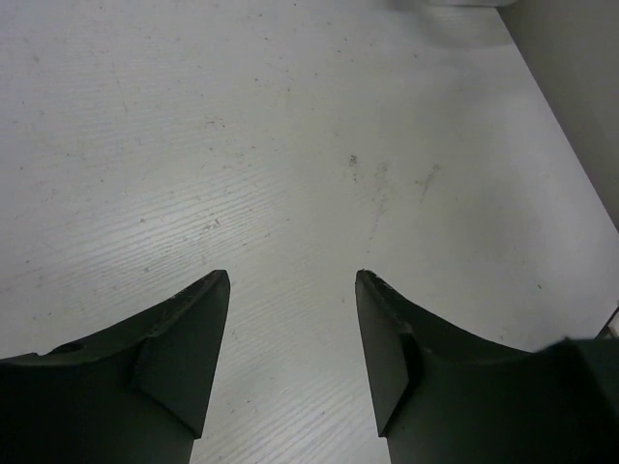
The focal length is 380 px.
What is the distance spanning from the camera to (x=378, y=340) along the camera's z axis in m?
0.11

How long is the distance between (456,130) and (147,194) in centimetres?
31.6

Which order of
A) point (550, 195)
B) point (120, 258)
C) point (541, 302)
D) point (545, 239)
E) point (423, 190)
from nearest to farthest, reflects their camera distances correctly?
point (120, 258) → point (423, 190) → point (541, 302) → point (545, 239) → point (550, 195)

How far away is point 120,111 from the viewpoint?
0.23m

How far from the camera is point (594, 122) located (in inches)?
20.47

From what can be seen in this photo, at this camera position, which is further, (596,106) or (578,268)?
(596,106)

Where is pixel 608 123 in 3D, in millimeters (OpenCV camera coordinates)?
(417, -155, 508)

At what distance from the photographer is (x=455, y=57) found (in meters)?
0.43

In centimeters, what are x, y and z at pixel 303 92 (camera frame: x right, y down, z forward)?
(0.1, -11.7, 30.4)

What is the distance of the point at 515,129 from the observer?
0.45 m

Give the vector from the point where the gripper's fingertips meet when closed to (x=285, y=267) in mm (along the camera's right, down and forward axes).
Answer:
(-6, 3, 104)

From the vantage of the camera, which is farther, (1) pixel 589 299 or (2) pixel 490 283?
(1) pixel 589 299

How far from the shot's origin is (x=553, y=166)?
0.47m

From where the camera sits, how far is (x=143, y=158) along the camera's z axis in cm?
22.8

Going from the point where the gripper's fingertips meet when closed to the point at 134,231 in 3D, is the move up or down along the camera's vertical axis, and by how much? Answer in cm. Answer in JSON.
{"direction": "up", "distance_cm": 2.0}

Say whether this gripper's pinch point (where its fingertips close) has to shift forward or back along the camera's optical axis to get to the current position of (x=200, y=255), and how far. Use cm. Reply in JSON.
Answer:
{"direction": "forward", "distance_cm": 7.8}

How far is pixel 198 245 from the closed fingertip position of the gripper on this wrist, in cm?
9.9

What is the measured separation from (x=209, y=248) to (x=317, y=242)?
0.258 ft

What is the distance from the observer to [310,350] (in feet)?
0.81

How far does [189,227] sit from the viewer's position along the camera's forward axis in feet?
0.75

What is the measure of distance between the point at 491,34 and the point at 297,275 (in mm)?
452

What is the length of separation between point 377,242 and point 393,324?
0.691ft

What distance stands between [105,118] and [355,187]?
7.13 inches

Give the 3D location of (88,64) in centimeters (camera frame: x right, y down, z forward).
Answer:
(-13.1, -10.6, 22.8)

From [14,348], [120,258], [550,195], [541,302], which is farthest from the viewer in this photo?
[550,195]

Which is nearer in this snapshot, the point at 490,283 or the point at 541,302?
the point at 490,283
